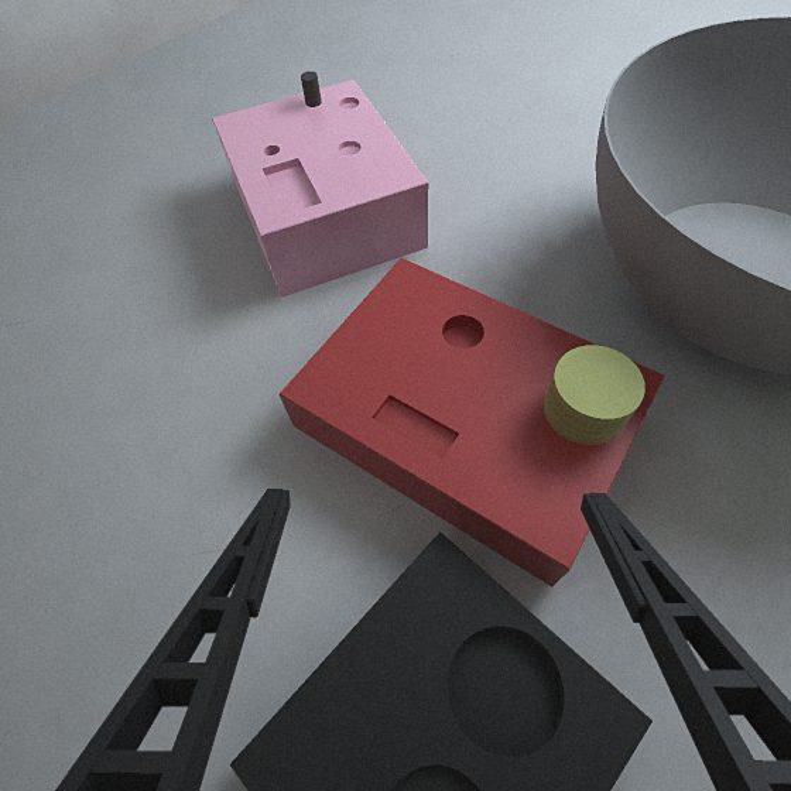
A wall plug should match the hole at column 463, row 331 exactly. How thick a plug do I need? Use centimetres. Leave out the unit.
2
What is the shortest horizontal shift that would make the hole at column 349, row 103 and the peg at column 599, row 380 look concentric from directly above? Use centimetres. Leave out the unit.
24
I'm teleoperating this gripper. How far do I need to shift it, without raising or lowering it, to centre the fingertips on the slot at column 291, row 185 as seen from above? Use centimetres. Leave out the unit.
22
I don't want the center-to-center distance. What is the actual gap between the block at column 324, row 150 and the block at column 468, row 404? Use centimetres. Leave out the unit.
3
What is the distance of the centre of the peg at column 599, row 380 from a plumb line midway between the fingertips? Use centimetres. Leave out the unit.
9
